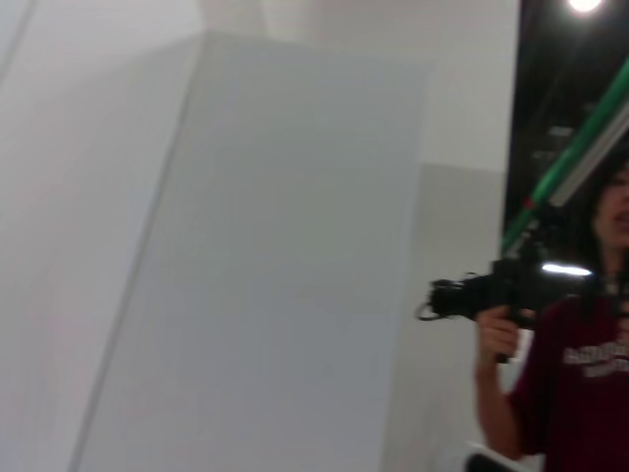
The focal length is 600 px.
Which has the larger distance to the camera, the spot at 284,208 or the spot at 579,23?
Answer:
the spot at 579,23
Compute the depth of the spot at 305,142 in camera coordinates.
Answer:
94.8 cm
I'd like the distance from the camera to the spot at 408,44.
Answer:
226.6 cm
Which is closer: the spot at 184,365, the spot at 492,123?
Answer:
the spot at 184,365
